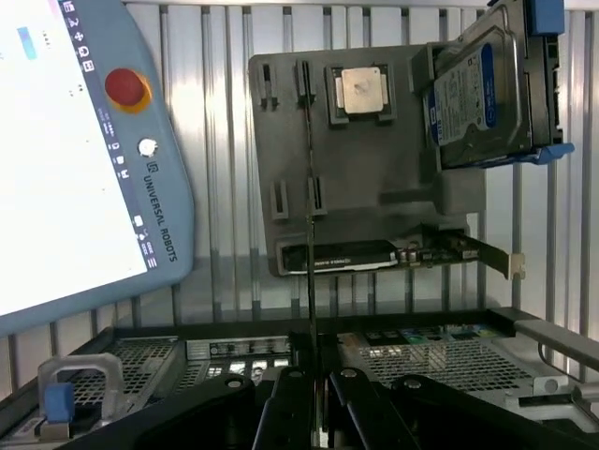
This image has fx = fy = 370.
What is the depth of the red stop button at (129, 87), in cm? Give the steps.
Physical span: about 3.1 cm
Edge pixels: (105, 87), (144, 87)
Span in pixels = 144 - 105 = 39 px
Distance from the camera = focal length * physical span / span in pixels = 370 * 3.1 / 39 = 29.4 cm
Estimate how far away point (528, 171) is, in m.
0.391
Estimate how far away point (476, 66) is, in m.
0.267
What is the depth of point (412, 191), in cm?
35.4
